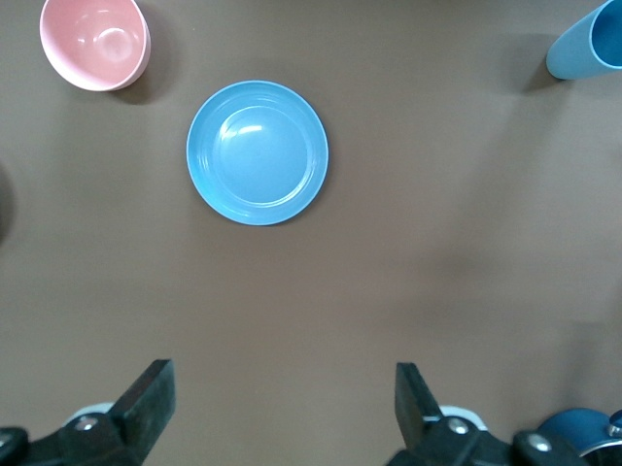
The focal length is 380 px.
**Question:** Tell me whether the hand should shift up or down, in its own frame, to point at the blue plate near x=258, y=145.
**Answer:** up

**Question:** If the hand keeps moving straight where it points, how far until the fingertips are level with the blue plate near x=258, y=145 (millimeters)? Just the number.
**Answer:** 396

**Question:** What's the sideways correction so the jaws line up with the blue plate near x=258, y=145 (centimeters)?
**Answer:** left 6.5

